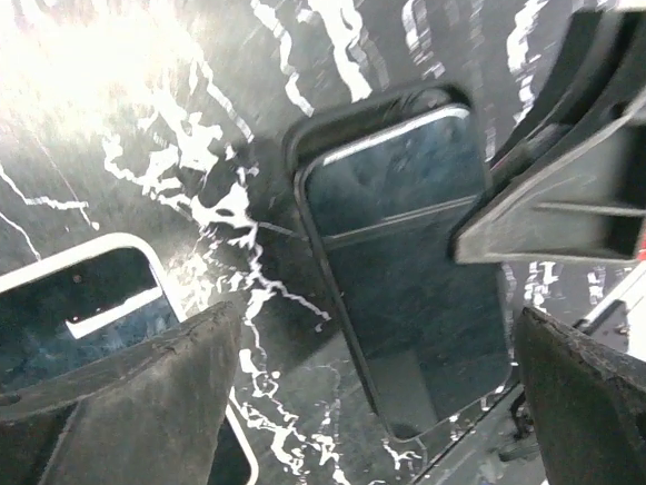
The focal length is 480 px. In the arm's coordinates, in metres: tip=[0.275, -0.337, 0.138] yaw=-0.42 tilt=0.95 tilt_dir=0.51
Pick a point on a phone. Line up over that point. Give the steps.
Phone: pixel (390, 189)
Where the gripper would land: (226, 259)
Gap right in the picture: about 0.022 m
Gap up in the picture: about 0.036 m
Picture right, in the arm's axes = (cos(yaw), sin(yaw)) = (cos(-0.42), sin(-0.42)) = (0.913, -0.408)
Picture up, in the arm's axes = (-sin(yaw), cos(yaw)) = (0.408, 0.913)
Move = gap right * picture right + gap up * picture up = 0.022 * (0.913, -0.408) + 0.036 * (0.408, 0.913) = (0.035, 0.024) m
New position = tip + move = (0.275, -0.337) + (0.035, 0.024) = (0.310, -0.313) m
Distance to move = sqrt(0.035^2 + 0.024^2) = 0.042 m
Already lined up (within 0.02 m)? 0.042 >= 0.02, so no
